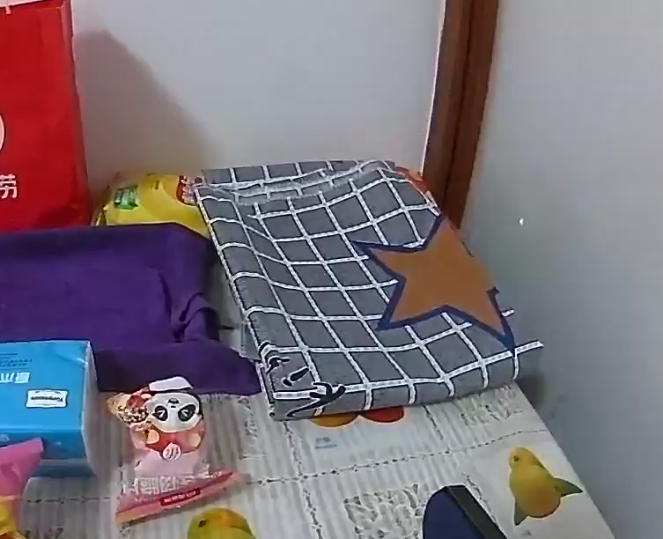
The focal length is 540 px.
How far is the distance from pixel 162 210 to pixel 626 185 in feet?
1.60

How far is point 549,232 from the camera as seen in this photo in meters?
0.60

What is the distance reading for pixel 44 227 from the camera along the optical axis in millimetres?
512

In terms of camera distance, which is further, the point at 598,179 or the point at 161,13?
the point at 161,13

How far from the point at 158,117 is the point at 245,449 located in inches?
16.90

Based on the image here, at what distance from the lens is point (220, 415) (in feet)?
1.28

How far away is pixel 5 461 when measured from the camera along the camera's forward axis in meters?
0.24

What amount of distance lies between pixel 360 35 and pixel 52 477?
604 mm

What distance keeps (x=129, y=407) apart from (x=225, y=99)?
1.422 feet

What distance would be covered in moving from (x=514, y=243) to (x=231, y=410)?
0.43m

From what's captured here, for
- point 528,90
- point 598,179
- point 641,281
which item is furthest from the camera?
point 528,90

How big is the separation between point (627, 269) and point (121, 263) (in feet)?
1.68

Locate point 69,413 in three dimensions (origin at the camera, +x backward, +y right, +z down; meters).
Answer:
(-0.293, -0.158, 0.087)

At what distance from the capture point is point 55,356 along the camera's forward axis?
32.9 centimetres

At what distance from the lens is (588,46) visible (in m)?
0.50

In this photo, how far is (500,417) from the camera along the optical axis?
0.44 m

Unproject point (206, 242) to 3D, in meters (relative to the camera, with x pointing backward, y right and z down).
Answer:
(-0.550, -0.128, -0.028)

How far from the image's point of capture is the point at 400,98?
2.340ft

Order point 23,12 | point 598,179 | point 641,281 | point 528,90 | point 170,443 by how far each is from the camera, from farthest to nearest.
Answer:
point 528,90 > point 598,179 > point 641,281 > point 23,12 > point 170,443

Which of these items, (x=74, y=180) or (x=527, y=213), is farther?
(x=527, y=213)

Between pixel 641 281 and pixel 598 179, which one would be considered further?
pixel 598 179

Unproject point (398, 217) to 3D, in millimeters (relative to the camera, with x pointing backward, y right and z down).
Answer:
(-597, 75, -57)

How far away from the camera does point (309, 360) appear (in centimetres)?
40.4
